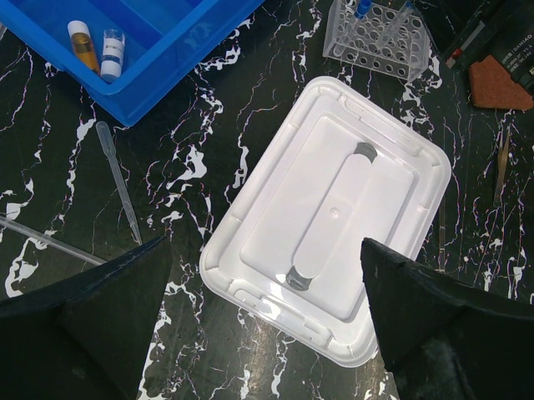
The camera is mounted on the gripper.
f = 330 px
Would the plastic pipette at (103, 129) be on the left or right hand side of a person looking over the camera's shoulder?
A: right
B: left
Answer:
B
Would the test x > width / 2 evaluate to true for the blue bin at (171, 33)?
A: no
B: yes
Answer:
A
